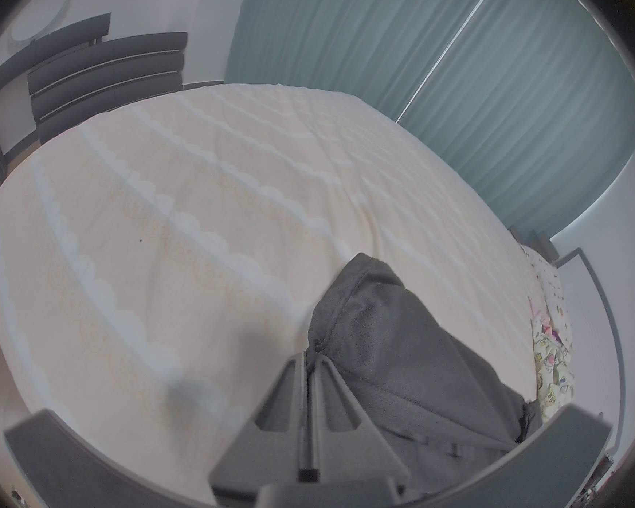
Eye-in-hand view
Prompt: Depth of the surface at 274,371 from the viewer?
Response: roughly 9.7 cm

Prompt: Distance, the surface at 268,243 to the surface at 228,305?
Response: roughly 5.6 cm

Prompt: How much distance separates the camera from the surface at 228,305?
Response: roughly 10.7 cm

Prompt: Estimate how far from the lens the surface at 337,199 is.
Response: roughly 21.0 cm

